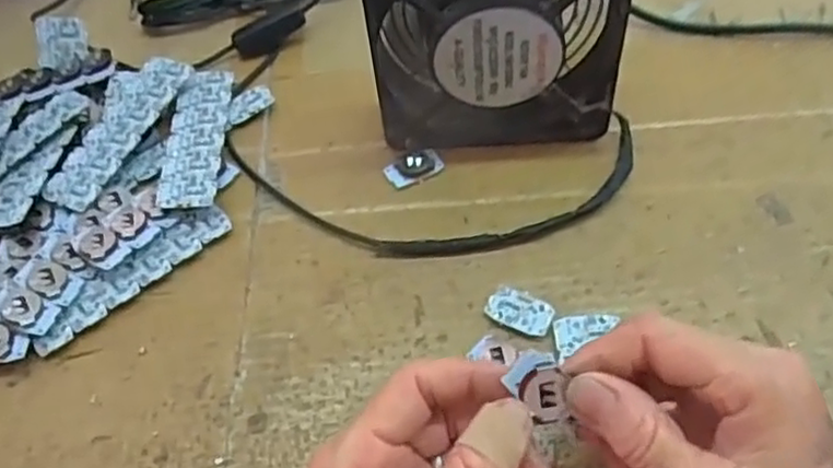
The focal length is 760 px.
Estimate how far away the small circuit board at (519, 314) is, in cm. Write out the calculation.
Edges: (488, 297), (551, 323)
Real size ≈ 3.2 cm
Size in pixels = √((551 − 488)² + (323 − 297)²) = 68 px
Depth = focal length × real size ÷ size in pixels = 760 × 3.2 ÷ 68 = 35.8 cm
